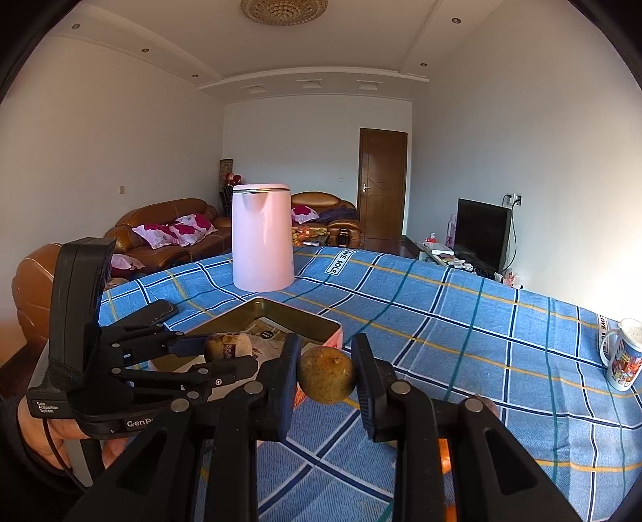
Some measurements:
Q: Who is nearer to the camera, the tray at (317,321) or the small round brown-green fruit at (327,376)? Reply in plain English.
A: Comparing the tray at (317,321) with the small round brown-green fruit at (327,376), the nearer to the camera is the small round brown-green fruit.
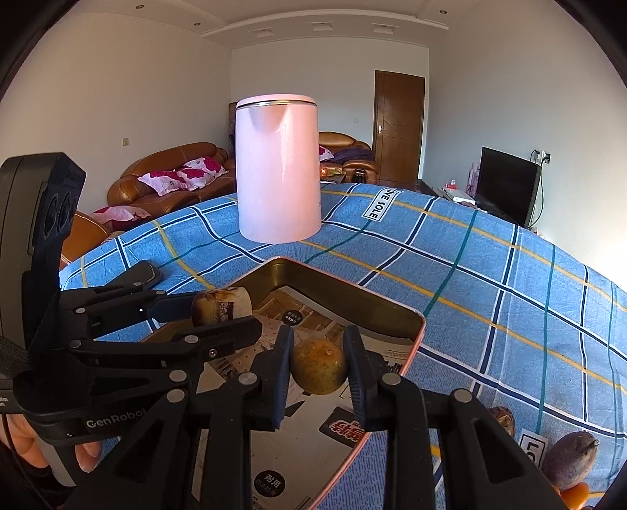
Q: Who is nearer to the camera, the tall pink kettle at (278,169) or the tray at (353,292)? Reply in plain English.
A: Comparing the tall pink kettle at (278,169) with the tray at (353,292), the nearer to the camera is the tray.
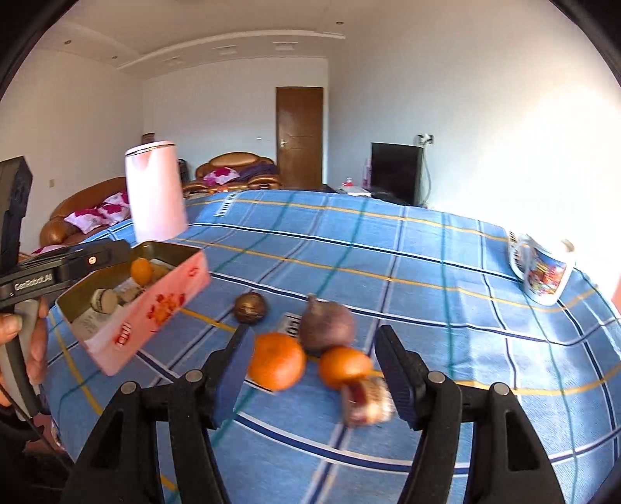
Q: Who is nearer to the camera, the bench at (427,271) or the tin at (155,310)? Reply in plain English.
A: Comparing the bench at (427,271) with the tin at (155,310), the nearer to the camera is the tin.
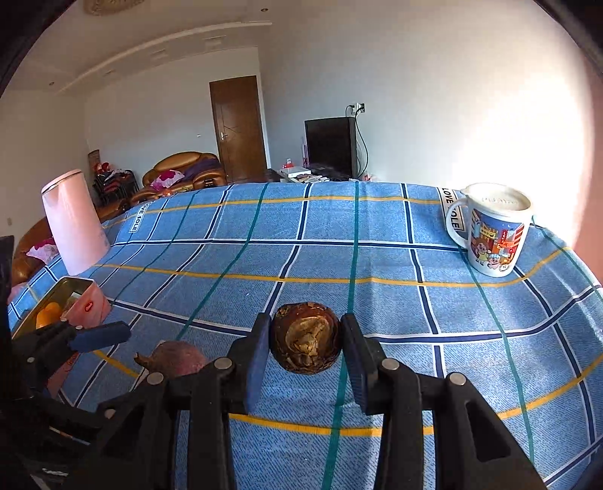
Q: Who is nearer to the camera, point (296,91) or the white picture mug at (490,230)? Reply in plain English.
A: Comparing point (296,91) with the white picture mug at (490,230), the nearer to the camera is the white picture mug at (490,230).
